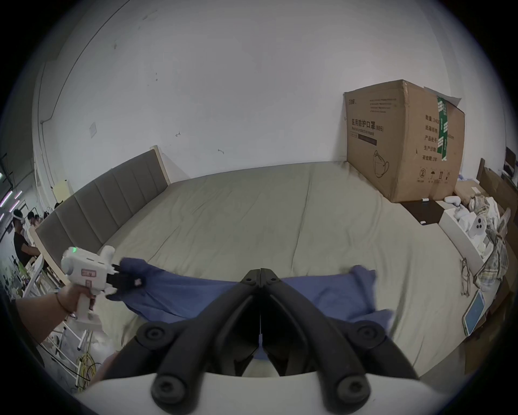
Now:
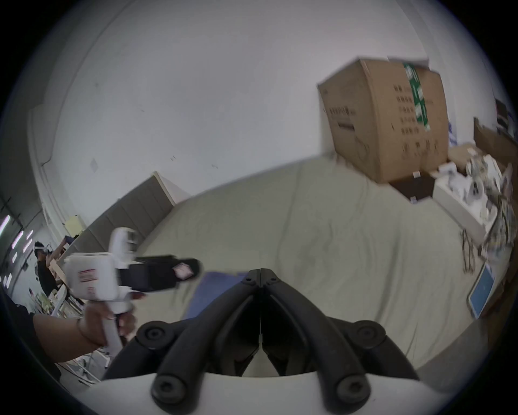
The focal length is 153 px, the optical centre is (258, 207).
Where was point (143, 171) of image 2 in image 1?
[143, 143]
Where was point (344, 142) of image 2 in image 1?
[360, 154]
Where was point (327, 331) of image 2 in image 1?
on the gripper
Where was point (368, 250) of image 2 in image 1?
[385, 264]
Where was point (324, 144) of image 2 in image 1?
[338, 152]
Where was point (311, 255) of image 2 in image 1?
[330, 262]
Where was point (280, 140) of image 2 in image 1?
[295, 138]
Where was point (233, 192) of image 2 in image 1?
[238, 182]
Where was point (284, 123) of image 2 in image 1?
[303, 122]
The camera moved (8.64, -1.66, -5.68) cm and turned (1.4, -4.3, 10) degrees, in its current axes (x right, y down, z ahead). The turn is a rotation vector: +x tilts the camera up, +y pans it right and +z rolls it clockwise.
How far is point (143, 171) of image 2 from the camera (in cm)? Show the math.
Match in image 1: (143, 143)
Lens distortion: too large to triangulate
Depth by eye ≈ 123.3 cm
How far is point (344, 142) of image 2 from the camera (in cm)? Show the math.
Match in image 1: (360, 154)
Lens distortion: too large to triangulate
Depth by eye ≈ 77.1 cm
